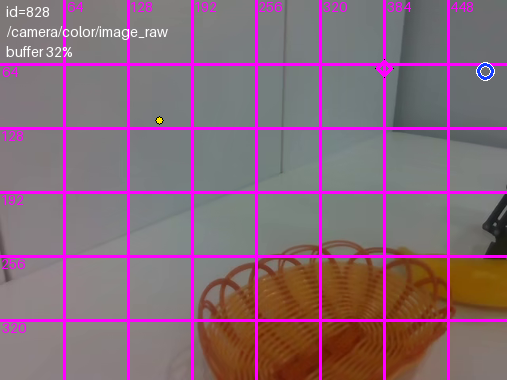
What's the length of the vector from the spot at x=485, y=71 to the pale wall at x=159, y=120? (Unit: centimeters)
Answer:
Approx. 60.5 centimetres.
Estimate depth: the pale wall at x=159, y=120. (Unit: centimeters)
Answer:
Approx. 49.1 centimetres.
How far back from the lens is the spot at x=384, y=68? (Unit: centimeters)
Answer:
Approx. 85.3 centimetres.
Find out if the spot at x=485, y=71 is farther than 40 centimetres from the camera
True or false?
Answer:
True.
